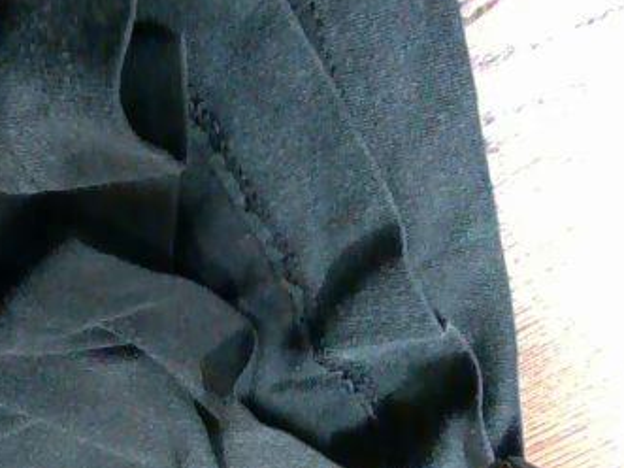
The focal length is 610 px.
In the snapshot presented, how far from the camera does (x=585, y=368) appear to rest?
146mm

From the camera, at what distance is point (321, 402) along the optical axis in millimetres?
130

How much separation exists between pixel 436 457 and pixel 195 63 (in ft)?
0.308

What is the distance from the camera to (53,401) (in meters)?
0.119

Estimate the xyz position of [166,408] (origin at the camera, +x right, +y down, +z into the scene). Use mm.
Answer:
(-31, 37, 126)

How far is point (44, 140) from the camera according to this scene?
8.5 cm

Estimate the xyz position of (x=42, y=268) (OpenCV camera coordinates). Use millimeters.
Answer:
(-47, 6, 101)

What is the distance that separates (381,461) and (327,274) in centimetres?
4.9

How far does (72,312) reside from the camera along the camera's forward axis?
0.105 m

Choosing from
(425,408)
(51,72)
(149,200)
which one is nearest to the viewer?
(51,72)

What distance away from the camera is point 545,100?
0.381 feet

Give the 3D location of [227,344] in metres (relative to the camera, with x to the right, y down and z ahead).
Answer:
(-0.016, 0.021, 0.117)

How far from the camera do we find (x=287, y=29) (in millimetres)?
96

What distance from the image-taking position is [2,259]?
0.338 ft

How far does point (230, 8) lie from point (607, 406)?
12.2 centimetres

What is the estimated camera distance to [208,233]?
0.109 m

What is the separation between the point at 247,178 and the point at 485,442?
7.3 cm

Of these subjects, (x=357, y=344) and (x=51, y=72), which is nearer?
(x=51, y=72)

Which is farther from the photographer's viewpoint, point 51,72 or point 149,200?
point 149,200

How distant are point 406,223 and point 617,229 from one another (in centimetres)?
4.4

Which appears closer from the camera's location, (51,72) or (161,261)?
(51,72)

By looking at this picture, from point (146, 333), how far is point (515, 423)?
8.1 cm

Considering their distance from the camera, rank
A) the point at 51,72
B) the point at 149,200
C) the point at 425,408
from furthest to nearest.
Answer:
1. the point at 425,408
2. the point at 149,200
3. the point at 51,72
